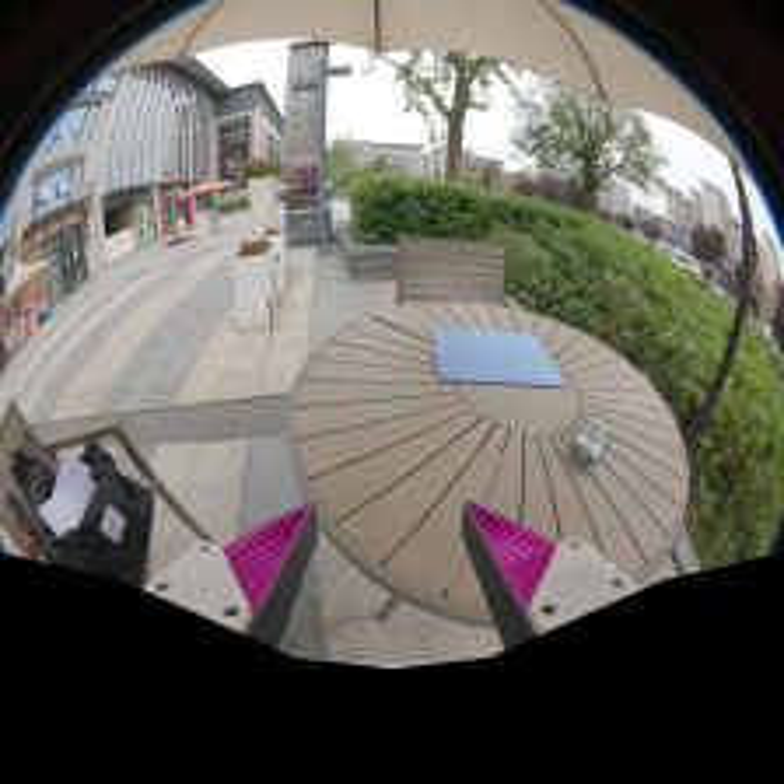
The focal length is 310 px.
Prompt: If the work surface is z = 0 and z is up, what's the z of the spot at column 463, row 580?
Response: Its height is 0.0 centimeters.

